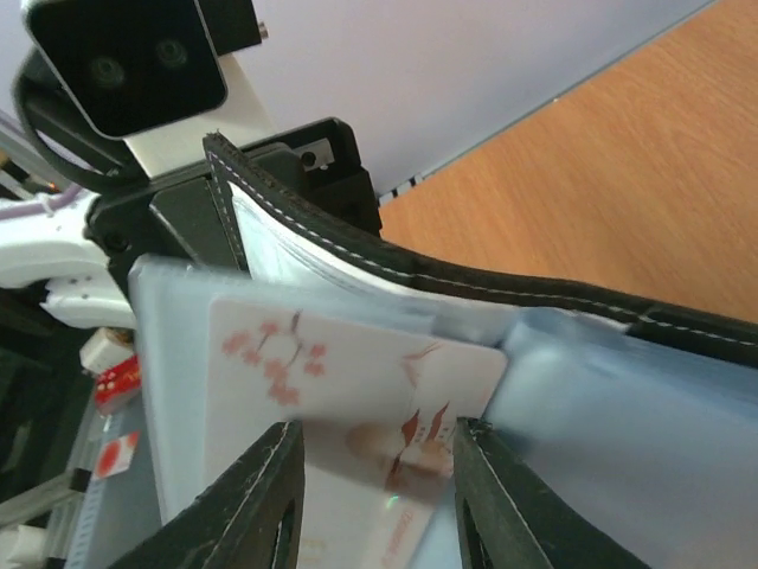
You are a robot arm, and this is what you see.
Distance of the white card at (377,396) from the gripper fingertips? 1.1 cm
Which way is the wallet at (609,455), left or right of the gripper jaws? right
